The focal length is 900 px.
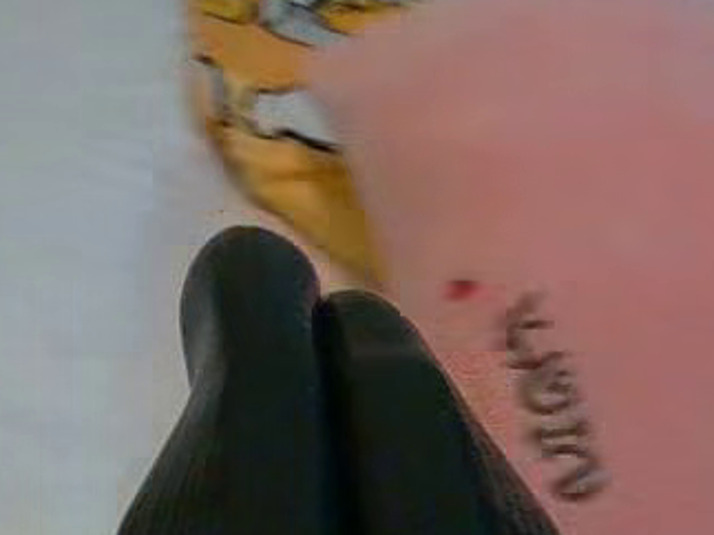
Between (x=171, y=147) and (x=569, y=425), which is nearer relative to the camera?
(x=569, y=425)

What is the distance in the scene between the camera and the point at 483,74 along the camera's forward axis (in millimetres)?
329

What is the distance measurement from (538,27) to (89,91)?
0.982ft

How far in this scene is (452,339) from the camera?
0.265 m

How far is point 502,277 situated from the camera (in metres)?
0.266

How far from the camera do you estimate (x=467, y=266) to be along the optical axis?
0.276 m

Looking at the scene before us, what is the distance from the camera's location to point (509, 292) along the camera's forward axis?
0.858 feet

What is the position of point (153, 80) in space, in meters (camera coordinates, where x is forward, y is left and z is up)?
(0.566, 0.130, 0.119)

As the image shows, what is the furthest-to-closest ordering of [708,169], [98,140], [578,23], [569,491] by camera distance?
[98,140] → [578,23] → [708,169] → [569,491]

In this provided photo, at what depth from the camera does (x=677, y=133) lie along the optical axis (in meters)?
0.285

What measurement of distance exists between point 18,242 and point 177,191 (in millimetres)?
97

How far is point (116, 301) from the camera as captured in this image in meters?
0.382

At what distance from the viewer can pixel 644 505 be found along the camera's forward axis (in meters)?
0.222

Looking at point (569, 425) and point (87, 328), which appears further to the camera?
point (87, 328)

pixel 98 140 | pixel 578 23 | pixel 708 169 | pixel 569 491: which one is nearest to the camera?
pixel 569 491

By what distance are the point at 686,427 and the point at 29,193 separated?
321 mm

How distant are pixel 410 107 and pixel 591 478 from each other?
163 millimetres

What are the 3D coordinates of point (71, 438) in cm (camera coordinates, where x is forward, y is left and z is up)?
(31.4, 10.2, -6.2)

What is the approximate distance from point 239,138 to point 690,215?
296mm

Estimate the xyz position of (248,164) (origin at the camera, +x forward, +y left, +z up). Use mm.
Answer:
(493, 59, 56)

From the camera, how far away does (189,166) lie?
0.491m

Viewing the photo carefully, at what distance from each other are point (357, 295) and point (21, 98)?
1.519 ft

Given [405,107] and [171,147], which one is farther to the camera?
[171,147]
